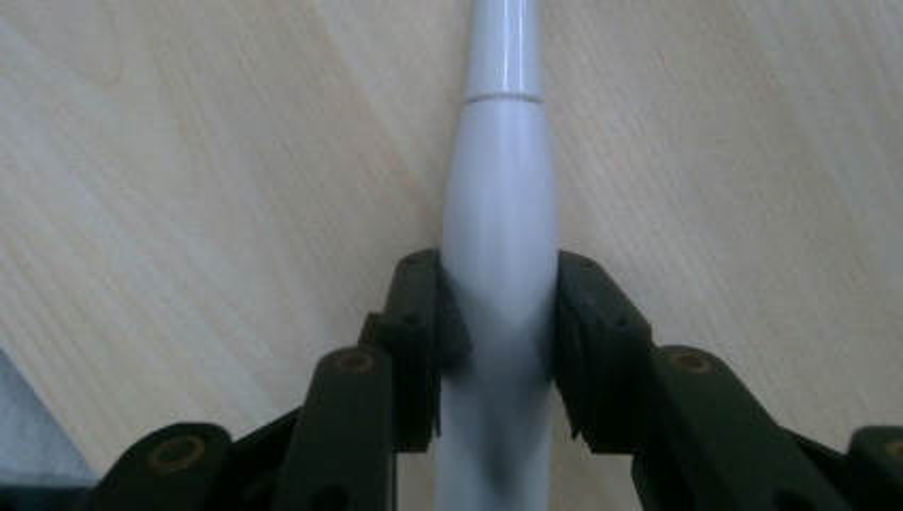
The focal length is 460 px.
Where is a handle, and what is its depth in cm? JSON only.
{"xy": [501, 192], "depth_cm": 8.1}
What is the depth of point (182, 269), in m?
0.115
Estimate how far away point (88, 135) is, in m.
0.110
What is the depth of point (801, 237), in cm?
11.3
